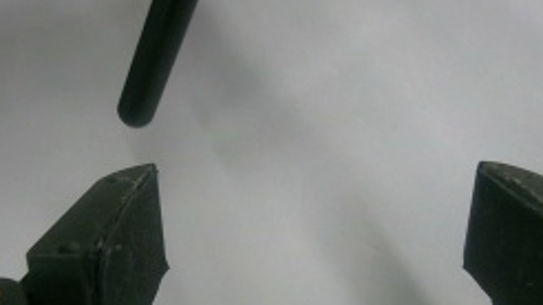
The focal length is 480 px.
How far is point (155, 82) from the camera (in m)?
0.143
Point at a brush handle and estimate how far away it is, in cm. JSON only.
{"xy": [166, 32], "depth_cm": 13.3}
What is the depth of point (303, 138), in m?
0.177
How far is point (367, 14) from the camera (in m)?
0.195
